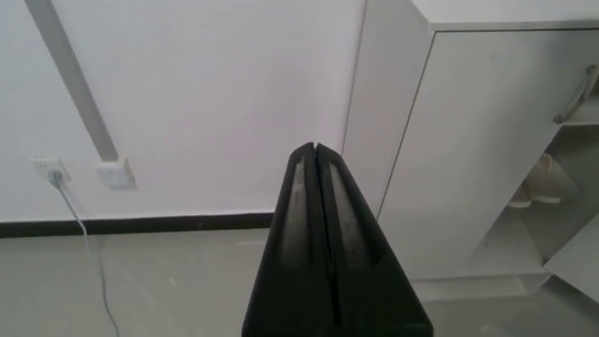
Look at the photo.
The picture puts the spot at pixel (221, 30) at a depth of 0.620 m.
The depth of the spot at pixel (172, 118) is 0.738 m.
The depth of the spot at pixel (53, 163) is 0.798 m.
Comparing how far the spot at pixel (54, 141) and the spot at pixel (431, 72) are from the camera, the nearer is the spot at pixel (431, 72).
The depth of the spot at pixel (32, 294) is 0.877 m.
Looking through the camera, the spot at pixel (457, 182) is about 0.568 m away.
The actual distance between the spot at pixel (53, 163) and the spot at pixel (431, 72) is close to 0.818 m.
